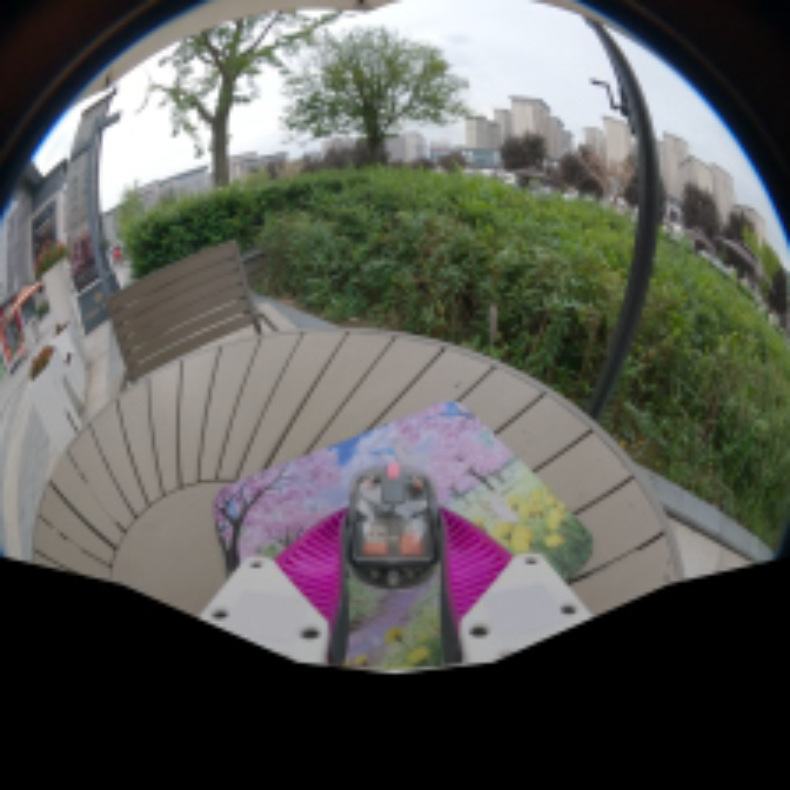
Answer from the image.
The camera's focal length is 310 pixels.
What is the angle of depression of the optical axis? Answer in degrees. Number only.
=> 41
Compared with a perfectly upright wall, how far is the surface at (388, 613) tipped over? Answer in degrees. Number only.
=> 90
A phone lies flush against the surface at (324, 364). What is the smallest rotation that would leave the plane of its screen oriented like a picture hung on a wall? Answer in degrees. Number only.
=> 90
